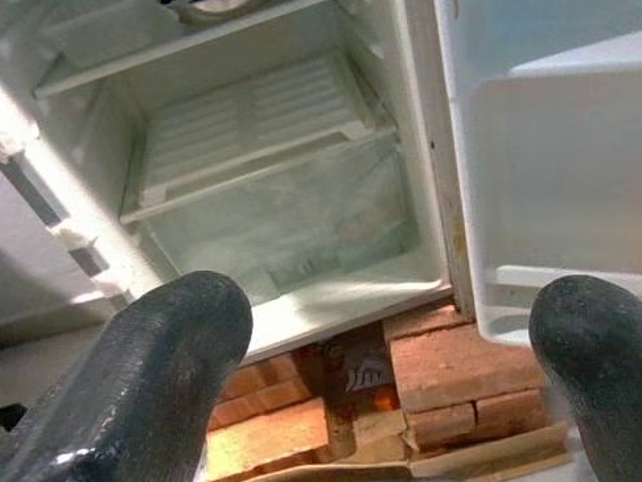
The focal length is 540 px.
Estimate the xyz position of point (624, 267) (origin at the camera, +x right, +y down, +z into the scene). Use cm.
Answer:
(32.5, 2.8, 55.7)

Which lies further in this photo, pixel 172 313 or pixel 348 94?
pixel 348 94

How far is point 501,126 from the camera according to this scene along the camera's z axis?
48.4cm

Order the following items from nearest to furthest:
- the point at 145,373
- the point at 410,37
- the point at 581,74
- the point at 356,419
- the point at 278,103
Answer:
the point at 145,373 → the point at 581,74 → the point at 410,37 → the point at 278,103 → the point at 356,419

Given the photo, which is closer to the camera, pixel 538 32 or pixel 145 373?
pixel 145 373

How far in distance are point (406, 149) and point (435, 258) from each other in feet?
0.59

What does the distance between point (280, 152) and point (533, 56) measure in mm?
368

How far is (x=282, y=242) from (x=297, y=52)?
1.048 feet

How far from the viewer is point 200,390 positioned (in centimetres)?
8.2

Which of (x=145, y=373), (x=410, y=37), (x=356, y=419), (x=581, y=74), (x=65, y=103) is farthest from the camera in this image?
(x=356, y=419)

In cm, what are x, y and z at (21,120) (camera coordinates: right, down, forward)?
(-30.7, -12.3, 58.5)

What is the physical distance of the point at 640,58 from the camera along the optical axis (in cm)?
39.2

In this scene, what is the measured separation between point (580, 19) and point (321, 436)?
698 mm

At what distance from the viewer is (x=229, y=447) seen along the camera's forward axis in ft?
2.98

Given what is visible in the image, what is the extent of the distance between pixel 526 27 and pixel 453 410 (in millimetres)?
545

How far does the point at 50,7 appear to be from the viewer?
2.388 ft

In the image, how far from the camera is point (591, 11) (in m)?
0.43

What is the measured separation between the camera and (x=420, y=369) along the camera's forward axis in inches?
30.25

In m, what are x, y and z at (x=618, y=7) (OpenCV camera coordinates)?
(0.234, -0.184, 0.418)

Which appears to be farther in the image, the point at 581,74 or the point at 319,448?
the point at 319,448

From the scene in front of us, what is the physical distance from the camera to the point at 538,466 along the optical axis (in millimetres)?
803

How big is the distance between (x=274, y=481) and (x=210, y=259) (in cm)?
38.0

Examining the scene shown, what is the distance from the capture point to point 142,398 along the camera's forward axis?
0.06 m
